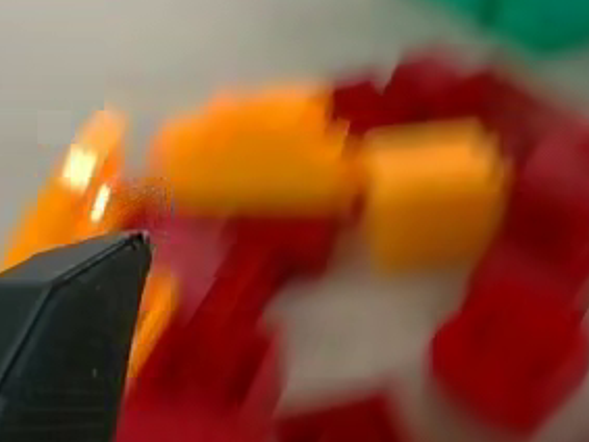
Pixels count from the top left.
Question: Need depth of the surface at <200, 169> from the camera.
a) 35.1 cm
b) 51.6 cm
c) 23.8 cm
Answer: c) 23.8 cm

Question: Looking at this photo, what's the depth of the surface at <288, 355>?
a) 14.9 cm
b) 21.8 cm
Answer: b) 21.8 cm

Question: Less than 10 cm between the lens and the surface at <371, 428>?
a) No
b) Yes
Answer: a) No

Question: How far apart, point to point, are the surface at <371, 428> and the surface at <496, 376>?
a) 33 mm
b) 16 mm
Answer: a) 33 mm

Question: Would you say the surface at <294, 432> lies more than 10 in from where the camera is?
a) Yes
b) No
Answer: b) No

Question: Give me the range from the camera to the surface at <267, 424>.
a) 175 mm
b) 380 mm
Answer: a) 175 mm

